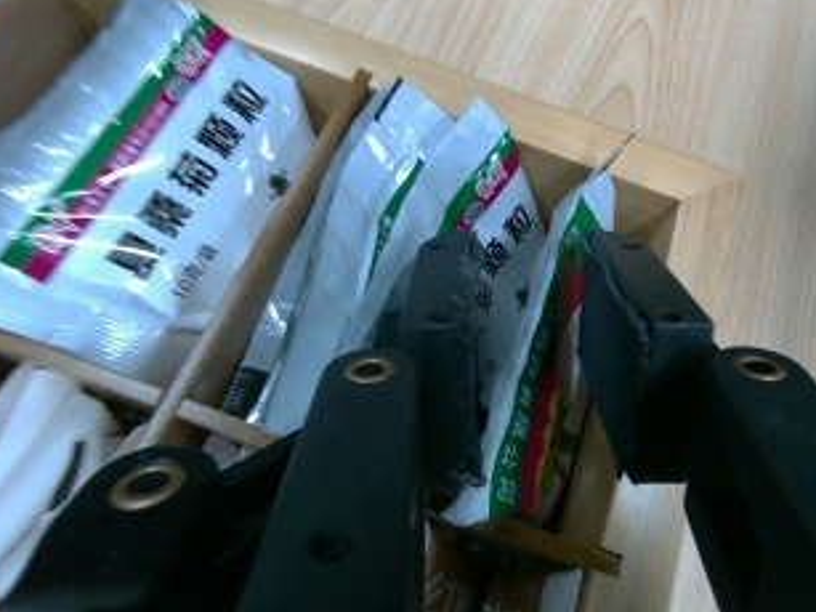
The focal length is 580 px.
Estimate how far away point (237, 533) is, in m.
0.06
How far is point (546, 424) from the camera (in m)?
0.10
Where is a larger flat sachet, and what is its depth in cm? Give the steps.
Location: (136, 216)
Endpoints: (16, 334), (209, 19)
Size in the image = √((209 − 16)² + (334 − 19)²) = 369 px
Actual size ≈ 6.7 cm
Depth = focal length × actual size / size in the image = 580 × 6.7 / 369 = 10.5 cm
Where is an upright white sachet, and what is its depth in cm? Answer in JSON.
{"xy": [538, 376], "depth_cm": 9.2}
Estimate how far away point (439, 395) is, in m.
0.07
